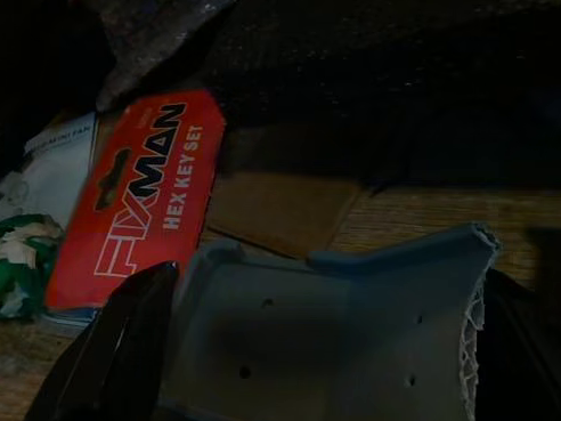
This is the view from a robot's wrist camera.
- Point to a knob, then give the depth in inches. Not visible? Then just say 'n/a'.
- n/a
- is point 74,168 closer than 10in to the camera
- Yes
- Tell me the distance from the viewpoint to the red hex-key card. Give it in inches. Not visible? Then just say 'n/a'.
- 6.6in
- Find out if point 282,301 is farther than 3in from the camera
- Yes
